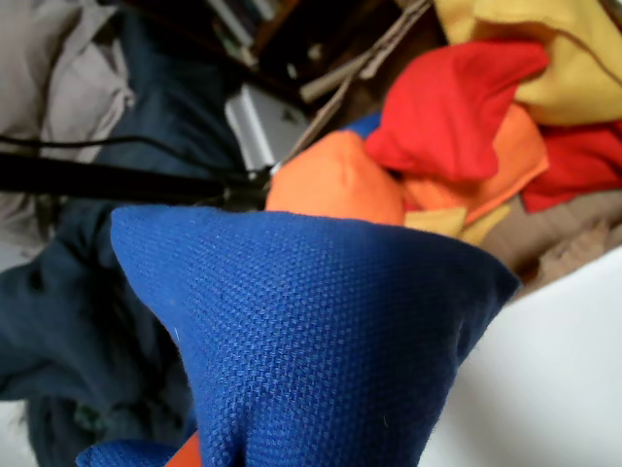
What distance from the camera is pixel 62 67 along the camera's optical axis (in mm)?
674

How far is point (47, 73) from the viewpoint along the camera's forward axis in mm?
670

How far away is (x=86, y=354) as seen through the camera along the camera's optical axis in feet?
1.582

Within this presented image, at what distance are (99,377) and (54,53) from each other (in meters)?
0.629

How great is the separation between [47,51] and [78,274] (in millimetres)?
469

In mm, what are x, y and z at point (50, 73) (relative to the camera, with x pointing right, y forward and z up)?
(-522, 672, 332)

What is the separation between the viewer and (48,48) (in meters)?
0.652

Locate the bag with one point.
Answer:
(311,341)

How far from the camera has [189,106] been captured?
1.962 ft

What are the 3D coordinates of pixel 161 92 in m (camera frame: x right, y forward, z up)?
(-0.259, 0.595, 0.255)

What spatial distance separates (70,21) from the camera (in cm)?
65.5

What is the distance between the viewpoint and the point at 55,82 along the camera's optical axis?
2.229 ft

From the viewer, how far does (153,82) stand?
1.992 ft
